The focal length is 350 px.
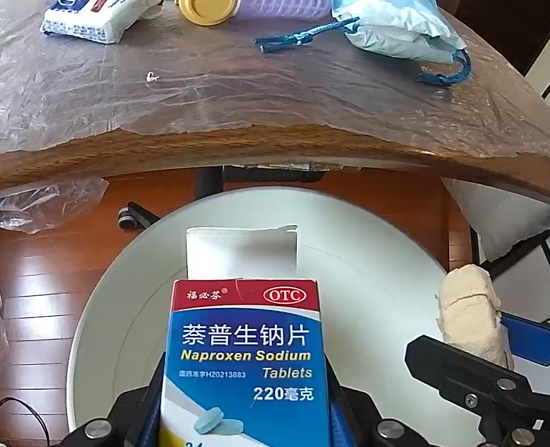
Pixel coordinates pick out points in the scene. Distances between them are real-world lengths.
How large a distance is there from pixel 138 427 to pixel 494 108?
0.299 metres

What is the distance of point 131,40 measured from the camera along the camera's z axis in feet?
0.572

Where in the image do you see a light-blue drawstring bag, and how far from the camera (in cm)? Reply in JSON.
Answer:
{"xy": [395, 15], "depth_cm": 18.2}

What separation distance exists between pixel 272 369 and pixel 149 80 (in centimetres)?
13.6

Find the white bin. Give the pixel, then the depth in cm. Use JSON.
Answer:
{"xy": [108, 319], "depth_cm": 19.4}

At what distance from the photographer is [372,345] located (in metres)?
0.310

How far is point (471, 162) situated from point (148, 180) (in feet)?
3.699

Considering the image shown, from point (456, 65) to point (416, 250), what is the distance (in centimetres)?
17.4

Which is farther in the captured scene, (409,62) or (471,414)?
(409,62)

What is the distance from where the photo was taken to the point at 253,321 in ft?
0.321

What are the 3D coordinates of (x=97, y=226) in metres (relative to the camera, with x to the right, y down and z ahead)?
(-0.564, -0.006, 1.029)

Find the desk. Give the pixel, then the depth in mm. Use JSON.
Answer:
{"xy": [188, 136], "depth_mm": 131}

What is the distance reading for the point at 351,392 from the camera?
88 millimetres

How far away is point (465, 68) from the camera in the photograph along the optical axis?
0.683 feet

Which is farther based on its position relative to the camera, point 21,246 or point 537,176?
point 21,246

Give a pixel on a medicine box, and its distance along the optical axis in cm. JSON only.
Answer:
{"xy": [246, 405], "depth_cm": 8.1}

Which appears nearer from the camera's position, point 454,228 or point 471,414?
point 471,414

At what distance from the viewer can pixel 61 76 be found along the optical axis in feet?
0.476

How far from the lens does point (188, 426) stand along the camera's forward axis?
0.076 metres

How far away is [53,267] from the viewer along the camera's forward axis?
91.9cm

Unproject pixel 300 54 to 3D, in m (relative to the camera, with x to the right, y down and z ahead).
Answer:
(0.017, -0.101, 0.192)
